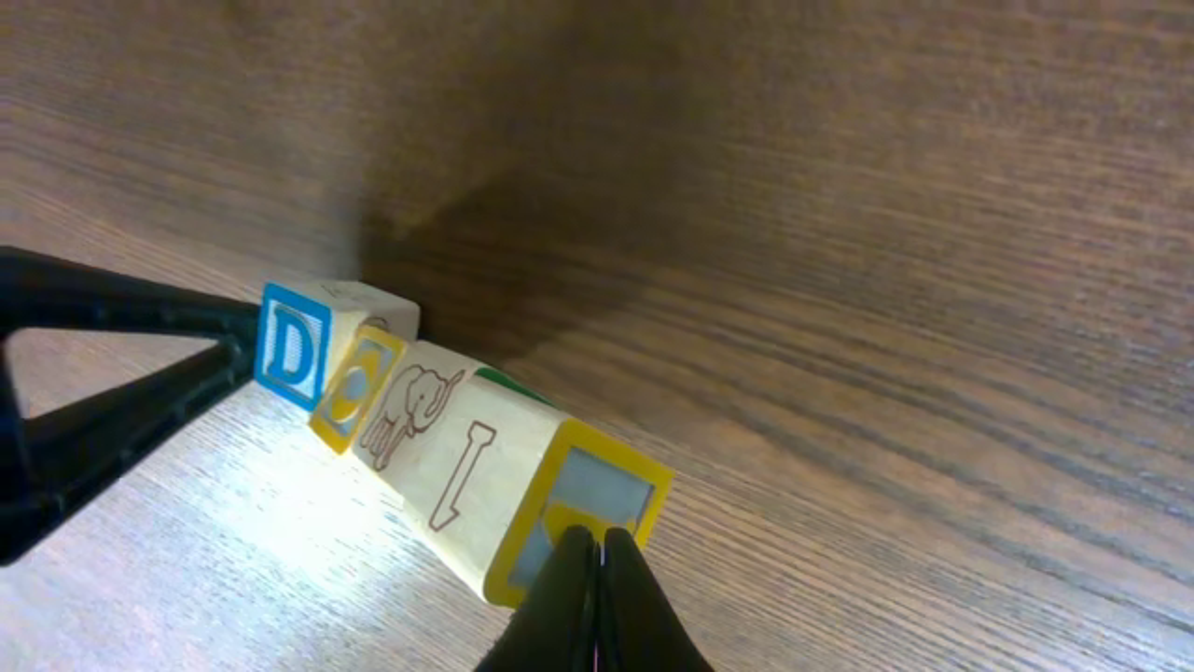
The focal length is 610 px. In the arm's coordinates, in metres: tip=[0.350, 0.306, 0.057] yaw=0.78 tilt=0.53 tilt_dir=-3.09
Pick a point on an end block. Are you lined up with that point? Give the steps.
End block: at (489, 490)
Going straight down, the gripper lands at: (692, 453)
Gap right in the image ≈ -0.016 m
Gap up in the image ≈ 0.009 m (measured in the arm's xy plane; from this camera angle, the point appears below the landing spot)
Image right, in the arm's axes = (cos(yaw), sin(yaw)) = (cos(0.78), sin(0.78)) = (0.711, 0.703)
Image up, in the arm's axes = (-sin(yaw), cos(yaw)) = (-0.703, 0.711)
Move = gap right × image right + gap up × image up = -0.016 × (0.711, 0.703) + 0.009 × (-0.703, 0.711) = (-0.018, -0.005) m
Goal = tip + move = (0.350, 0.306) + (-0.018, -0.005) = (0.332, 0.301) m
Distance to move = √((-0.018)² + (-0.005)²) = 0.019 m
Lined up (within 0.02 m)? 0.019 < 0.02, so yes
